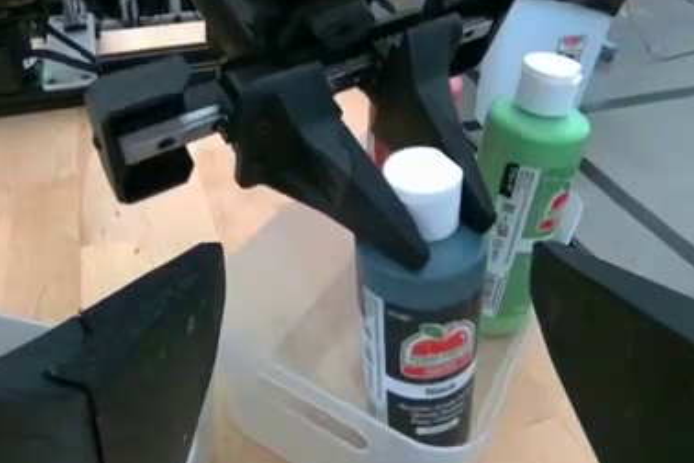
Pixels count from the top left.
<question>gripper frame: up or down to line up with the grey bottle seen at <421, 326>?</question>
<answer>down</answer>
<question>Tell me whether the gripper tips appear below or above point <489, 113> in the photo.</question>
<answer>below</answer>
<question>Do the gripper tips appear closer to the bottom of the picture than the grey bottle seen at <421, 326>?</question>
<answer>no</answer>
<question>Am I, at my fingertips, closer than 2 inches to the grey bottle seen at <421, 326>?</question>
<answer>no</answer>
